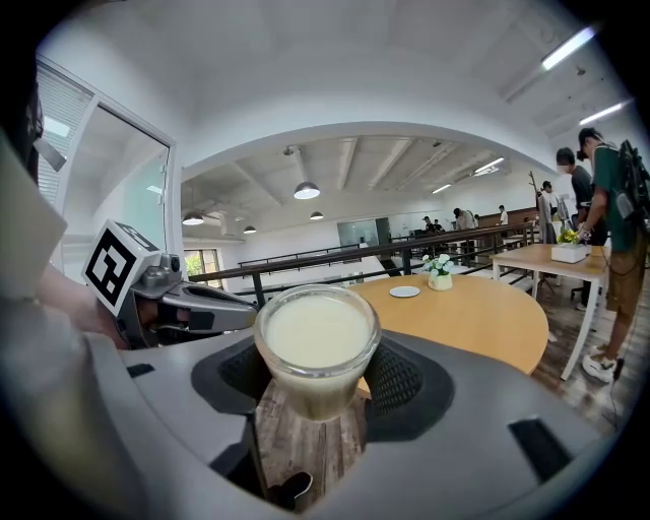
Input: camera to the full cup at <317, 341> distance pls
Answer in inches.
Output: 2.5 inches.
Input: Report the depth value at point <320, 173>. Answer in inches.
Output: 194.8 inches.
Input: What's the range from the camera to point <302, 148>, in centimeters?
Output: 350.2 centimeters.
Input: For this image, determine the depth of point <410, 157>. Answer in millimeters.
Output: 4074 millimeters.
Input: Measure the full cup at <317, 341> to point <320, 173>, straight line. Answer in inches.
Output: 224.2 inches.
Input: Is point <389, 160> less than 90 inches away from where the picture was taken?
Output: No.
